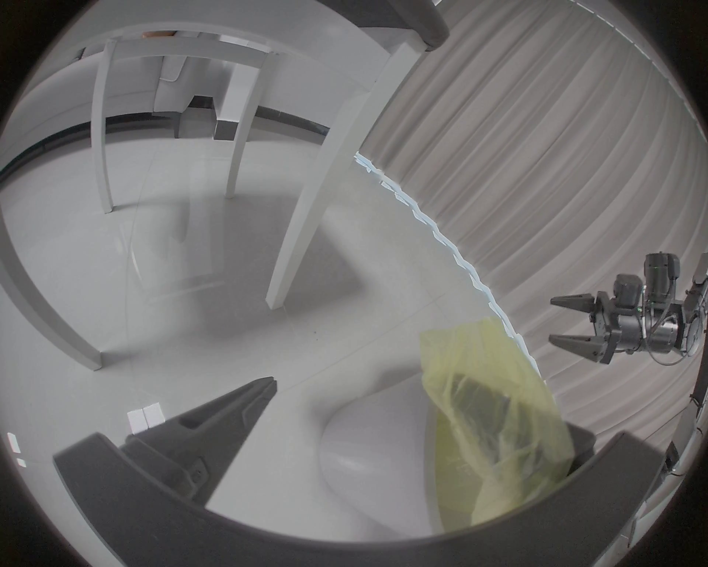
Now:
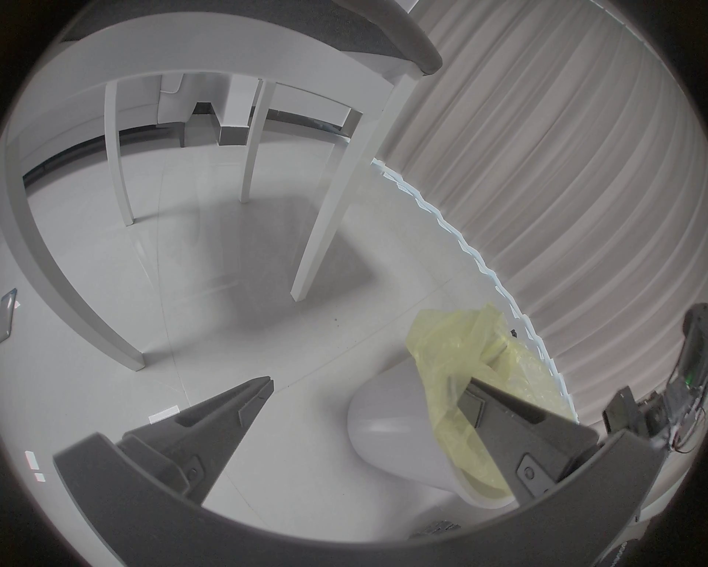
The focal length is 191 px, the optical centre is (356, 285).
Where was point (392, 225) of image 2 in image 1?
[386, 233]
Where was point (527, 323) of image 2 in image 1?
[520, 343]
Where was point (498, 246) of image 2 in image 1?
[494, 261]
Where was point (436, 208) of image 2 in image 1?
[432, 220]
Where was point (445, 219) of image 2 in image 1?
[441, 231]
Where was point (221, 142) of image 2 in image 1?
[216, 136]
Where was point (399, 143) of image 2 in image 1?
[399, 153]
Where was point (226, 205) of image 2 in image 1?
[210, 200]
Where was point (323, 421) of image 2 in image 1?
[292, 446]
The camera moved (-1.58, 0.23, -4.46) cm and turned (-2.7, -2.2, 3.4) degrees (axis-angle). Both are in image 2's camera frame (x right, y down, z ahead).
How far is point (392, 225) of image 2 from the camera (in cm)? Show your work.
In image 1: (386, 233)
Lens distortion: small
Without the rotation = (386, 233) rotated by (2.7, 2.2, -3.4) degrees = (391, 221)
Shift in y = 221 - 225 = -4 px, too small to triangulate
Depth by eye ~ 83.8 cm
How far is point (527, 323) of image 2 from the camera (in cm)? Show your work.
In image 1: (520, 343)
Lens distortion: too large to triangulate
Depth by eye ~ 100.5 cm
